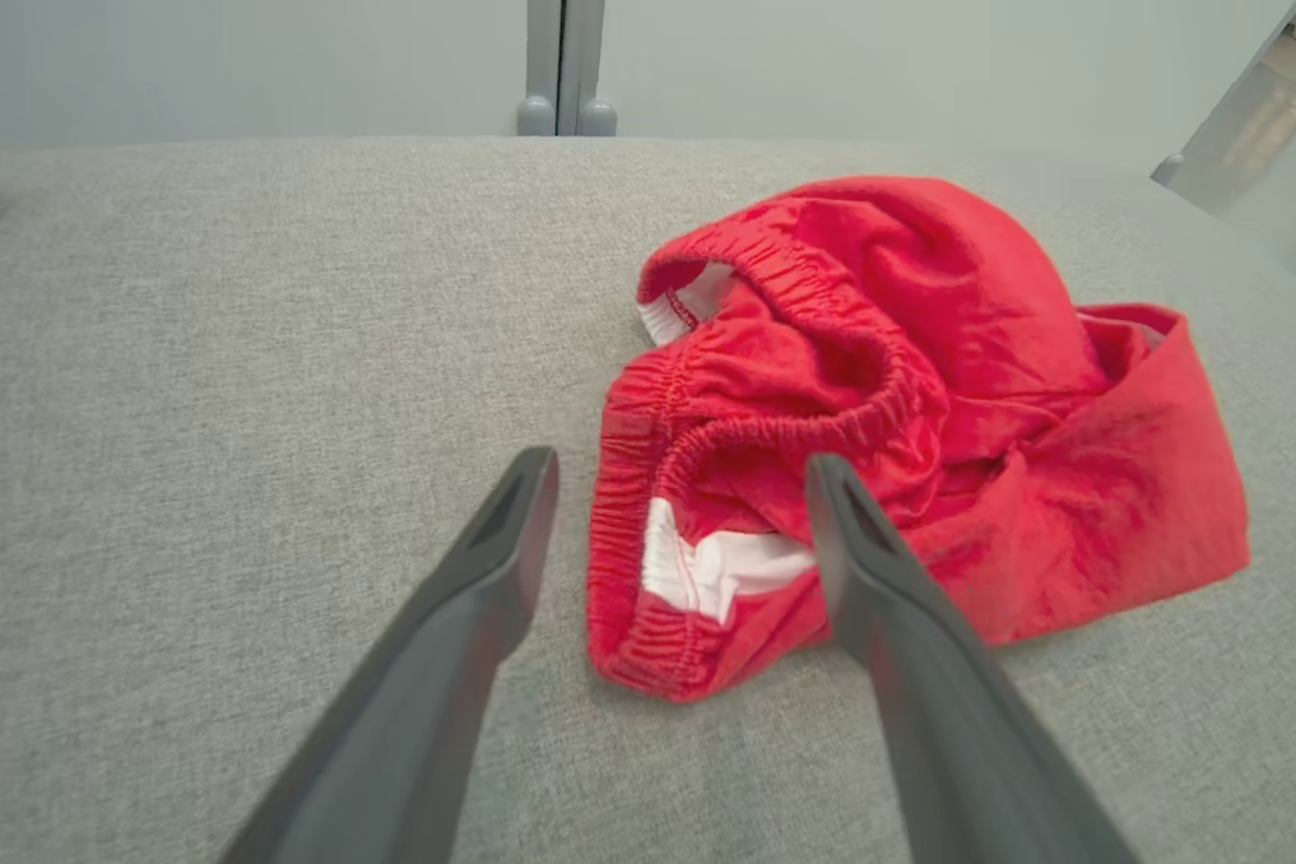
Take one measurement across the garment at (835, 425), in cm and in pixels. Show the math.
Actual size: about 15.1 cm
Endpoints: (598, 470), (1197, 359)
Size in the image = sqrt((1197 - 598)^2 + (470 - 359)^2) = 609 px
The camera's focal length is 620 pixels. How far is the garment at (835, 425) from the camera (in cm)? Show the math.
Depth = focal length * actual size / size in the image = 620 * 15.1 / 609 = 15.4 cm
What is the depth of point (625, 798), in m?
0.137
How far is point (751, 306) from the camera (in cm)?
16.6
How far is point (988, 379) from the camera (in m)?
0.160
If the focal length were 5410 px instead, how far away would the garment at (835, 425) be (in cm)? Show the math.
Depth = focal length * actual size / size in the image = 5410 * 15.1 / 609 = 134.1 cm
